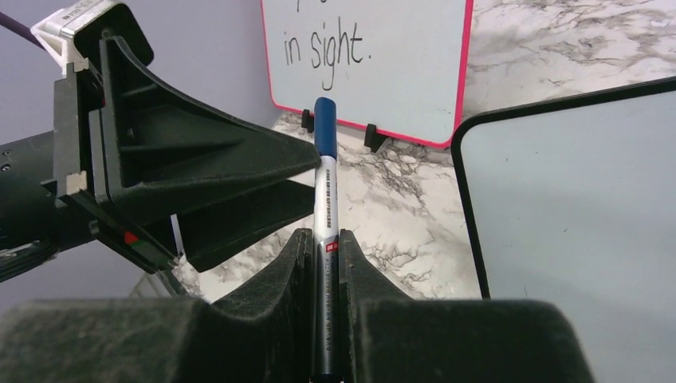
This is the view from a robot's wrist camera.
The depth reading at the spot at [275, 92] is 64.5 centimeters.
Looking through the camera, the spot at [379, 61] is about 42.9 centimeters away.
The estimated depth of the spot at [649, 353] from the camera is 21.0 centimeters.
